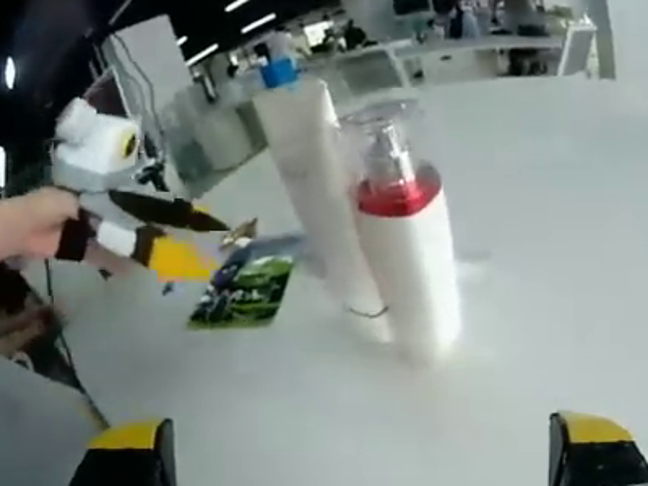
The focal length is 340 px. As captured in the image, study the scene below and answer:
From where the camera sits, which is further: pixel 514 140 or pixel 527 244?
pixel 514 140

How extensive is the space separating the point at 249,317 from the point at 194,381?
8.5 cm

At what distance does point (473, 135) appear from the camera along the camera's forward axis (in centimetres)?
53.0

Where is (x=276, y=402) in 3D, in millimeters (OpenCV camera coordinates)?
(-38, 118, 238)

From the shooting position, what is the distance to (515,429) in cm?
15.5

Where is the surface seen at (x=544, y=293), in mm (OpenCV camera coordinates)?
(171, 37, 226)

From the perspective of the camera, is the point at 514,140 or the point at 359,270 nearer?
the point at 359,270

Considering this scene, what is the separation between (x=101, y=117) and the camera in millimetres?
244

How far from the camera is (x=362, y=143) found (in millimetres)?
161

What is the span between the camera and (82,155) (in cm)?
23.2

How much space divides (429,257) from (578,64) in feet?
6.326

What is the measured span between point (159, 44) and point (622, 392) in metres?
5.394

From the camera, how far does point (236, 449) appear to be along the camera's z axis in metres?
0.213

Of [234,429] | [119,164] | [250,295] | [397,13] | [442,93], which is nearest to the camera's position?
[234,429]

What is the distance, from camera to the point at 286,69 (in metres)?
2.993

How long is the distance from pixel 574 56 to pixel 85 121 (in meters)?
1.933

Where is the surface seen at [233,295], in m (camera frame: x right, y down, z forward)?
(-0.103, 0.057, 0.376)

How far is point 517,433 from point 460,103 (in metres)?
0.763

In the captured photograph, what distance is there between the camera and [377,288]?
218 millimetres

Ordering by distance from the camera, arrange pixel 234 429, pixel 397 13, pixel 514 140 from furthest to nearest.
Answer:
pixel 397 13 > pixel 514 140 > pixel 234 429

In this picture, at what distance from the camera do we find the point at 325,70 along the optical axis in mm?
2662

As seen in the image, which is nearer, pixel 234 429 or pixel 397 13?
pixel 234 429

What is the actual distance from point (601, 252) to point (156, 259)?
1.201ft
